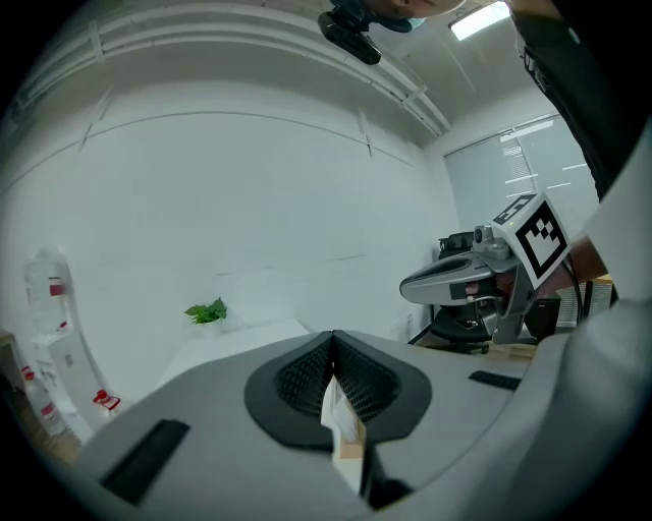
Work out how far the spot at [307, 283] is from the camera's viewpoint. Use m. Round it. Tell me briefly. The camera sees the spot at [307, 283] at a depth of 0.82 metres.
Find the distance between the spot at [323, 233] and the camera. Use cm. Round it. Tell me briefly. The estimated depth of the spot at [323, 233] from the camera is 86 centimetres.
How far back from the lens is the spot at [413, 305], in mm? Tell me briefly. Relative to the camera, the spot at [413, 305] sits at a depth of 1252 millimetres.
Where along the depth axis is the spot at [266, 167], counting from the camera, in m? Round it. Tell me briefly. The distance between the lens and the spot at [266, 167] is 0.72 metres.
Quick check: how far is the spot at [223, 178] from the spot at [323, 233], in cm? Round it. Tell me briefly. The distance from the spot at [223, 178] to the spot at [323, 233] is 60 centimetres.
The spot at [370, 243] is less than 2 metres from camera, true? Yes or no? yes
